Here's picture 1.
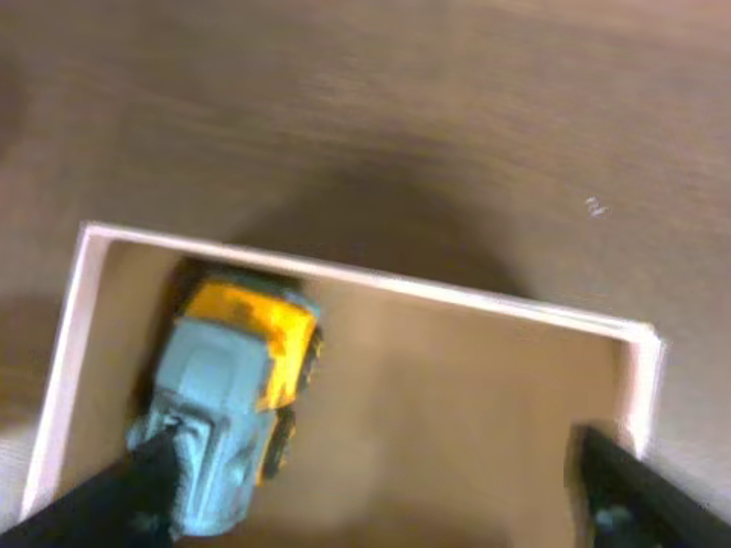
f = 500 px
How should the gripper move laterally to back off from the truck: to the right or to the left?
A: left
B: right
B
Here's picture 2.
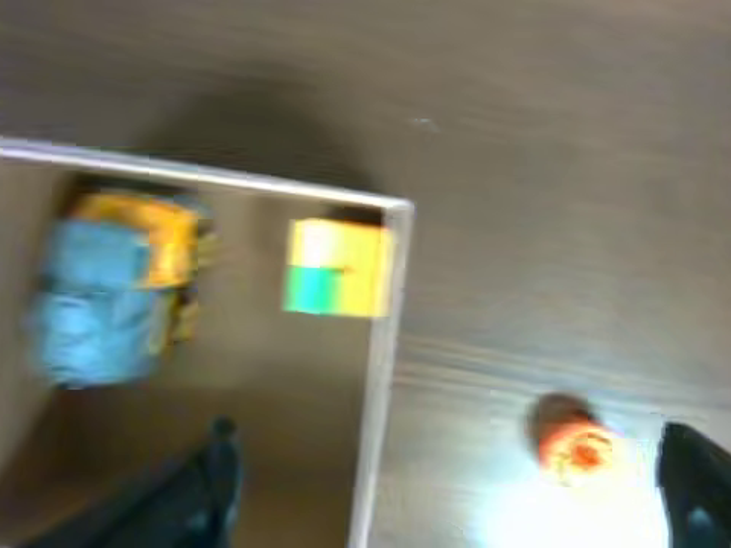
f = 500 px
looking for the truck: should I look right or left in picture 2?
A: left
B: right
A
